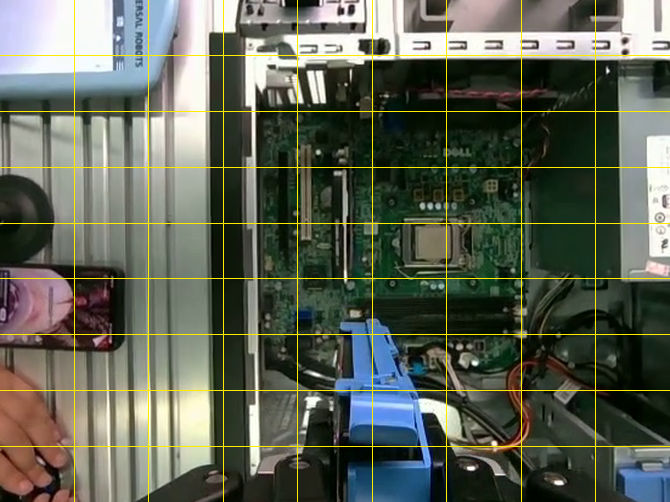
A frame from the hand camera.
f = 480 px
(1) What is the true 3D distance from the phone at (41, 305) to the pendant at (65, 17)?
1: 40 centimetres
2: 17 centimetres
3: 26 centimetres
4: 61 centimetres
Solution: 3
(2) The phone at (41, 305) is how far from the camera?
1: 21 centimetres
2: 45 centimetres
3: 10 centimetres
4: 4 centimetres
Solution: 2
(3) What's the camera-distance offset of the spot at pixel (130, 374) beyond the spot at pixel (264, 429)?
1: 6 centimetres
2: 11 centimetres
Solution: 2
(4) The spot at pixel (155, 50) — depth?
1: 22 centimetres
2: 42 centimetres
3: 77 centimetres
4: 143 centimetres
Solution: 2
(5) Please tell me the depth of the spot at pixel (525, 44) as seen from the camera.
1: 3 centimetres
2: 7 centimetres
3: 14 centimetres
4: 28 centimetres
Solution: 4
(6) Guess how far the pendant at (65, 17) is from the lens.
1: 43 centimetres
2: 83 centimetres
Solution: 1
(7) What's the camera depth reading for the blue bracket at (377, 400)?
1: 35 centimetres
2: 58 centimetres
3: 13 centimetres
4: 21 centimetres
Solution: 3
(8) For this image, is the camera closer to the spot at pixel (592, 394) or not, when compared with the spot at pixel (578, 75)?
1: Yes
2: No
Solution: 2
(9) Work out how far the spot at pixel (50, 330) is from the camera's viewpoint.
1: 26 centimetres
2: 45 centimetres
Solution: 2
